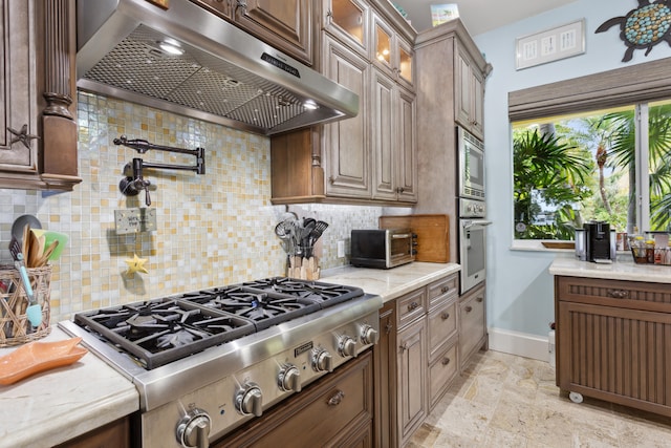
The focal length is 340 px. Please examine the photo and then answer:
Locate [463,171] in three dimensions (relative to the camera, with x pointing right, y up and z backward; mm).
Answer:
(976, 398, -2561)

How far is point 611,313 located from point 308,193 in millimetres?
1997

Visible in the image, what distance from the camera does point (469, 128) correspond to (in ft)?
9.02

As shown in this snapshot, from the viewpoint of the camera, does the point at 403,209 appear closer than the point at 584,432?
No

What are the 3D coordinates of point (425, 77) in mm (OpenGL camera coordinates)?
(692, 1133, -2600)

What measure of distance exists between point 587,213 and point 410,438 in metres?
2.39

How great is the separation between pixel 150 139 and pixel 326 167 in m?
0.80

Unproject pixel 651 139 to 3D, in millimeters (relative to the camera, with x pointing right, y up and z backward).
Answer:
(2469, 663, -2631)

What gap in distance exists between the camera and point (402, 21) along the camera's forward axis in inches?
93.5

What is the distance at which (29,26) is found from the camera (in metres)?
0.83

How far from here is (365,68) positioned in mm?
2012

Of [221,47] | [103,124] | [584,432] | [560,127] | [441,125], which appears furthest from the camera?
[560,127]

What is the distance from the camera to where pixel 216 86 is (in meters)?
1.28

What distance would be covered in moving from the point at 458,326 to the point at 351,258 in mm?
929

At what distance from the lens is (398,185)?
7.75 feet

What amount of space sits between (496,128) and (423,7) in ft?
4.06

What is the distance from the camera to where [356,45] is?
1.93m

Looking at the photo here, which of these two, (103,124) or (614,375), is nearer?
(103,124)

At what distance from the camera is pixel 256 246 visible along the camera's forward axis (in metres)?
1.79

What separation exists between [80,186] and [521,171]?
10.8 ft

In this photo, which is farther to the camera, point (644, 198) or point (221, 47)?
point (644, 198)

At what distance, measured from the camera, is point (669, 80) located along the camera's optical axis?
2.44 metres

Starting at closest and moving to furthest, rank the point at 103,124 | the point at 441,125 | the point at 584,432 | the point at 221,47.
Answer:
the point at 221,47
the point at 103,124
the point at 584,432
the point at 441,125
